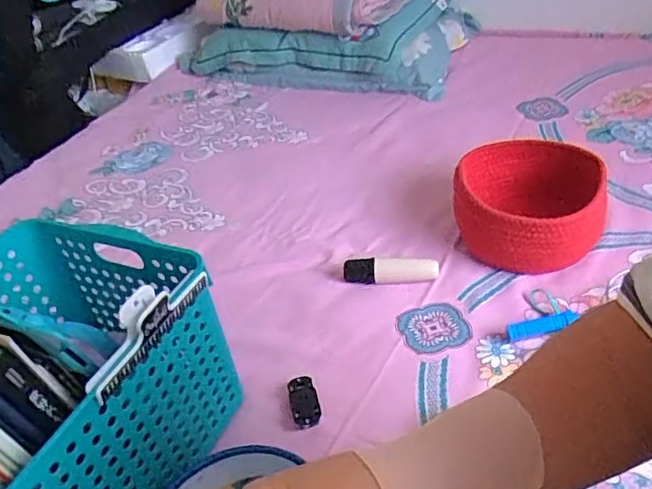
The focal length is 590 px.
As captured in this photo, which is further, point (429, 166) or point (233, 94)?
point (233, 94)

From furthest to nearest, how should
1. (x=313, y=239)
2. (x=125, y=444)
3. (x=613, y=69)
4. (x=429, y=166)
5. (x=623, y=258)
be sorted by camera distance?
(x=613, y=69) → (x=429, y=166) → (x=313, y=239) → (x=623, y=258) → (x=125, y=444)

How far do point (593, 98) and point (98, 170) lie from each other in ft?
3.18

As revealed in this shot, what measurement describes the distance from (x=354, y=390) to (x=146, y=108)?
90.8 centimetres

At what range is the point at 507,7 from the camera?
58.21 inches

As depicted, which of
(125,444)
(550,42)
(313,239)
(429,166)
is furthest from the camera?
(550,42)

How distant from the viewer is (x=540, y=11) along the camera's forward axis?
1.50m

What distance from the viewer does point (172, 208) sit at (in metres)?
1.07

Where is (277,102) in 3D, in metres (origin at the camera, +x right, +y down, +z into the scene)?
(-0.106, -0.315, 1.320)

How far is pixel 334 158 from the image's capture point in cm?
112.8

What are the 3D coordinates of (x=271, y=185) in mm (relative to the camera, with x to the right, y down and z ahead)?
(-97, -106, 1074)

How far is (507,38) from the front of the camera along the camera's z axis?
51.78 inches

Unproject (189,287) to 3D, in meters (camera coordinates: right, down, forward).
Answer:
(-0.127, 0.040, 0.565)

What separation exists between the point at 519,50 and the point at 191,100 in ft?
2.45

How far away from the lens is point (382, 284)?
2.723ft

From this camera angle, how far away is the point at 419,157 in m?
1.08

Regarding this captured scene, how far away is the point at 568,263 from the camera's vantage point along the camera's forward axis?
78.3 centimetres

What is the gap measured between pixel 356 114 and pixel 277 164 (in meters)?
0.21

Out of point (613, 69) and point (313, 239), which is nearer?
point (313, 239)

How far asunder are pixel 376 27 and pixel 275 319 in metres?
0.74

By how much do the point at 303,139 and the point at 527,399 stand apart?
3.021 ft

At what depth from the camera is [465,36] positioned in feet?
4.60

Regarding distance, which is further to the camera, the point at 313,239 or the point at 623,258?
the point at 313,239
